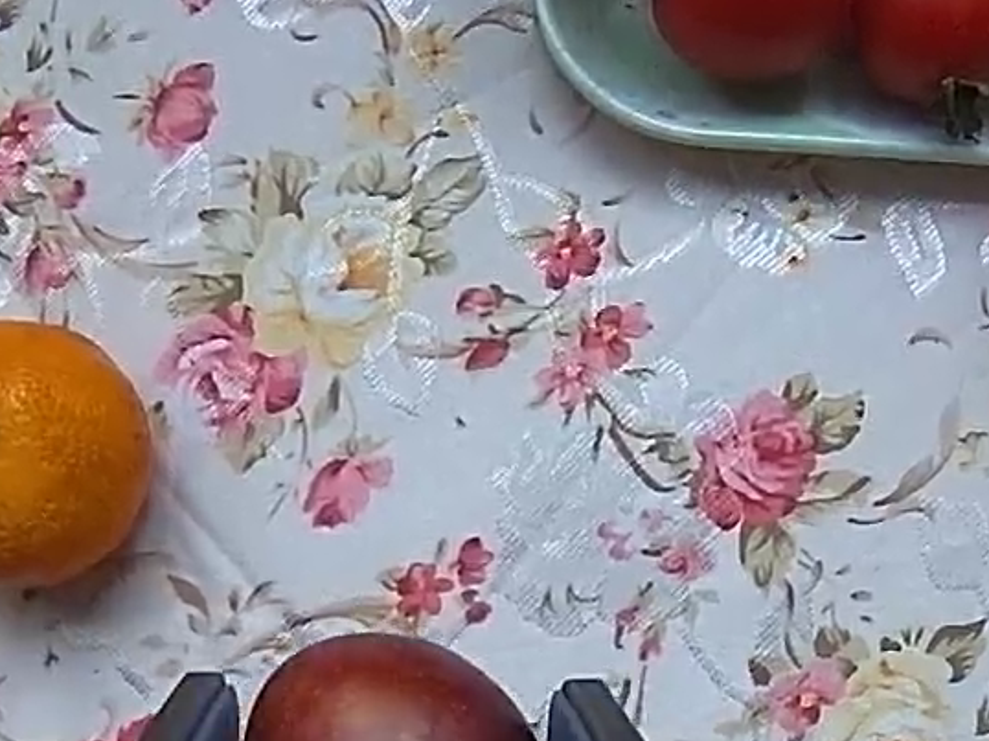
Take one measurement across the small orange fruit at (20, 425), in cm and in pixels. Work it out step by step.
True span ~ 4.0 cm
Edge pixels: (20, 322), (20, 583)
Span in the image = 583 - 322 = 261 px
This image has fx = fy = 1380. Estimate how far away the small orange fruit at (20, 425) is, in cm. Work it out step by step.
Depth = focal length * true span / span in the image = 1380 * 4.0 / 261 = 21.1 cm
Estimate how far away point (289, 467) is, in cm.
22.8
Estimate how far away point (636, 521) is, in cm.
22.4
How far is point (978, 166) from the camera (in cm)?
23.2
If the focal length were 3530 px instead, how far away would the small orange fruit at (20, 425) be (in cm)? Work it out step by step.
Depth = focal length * true span / span in the image = 3530 * 4.0 / 261 = 54.1 cm
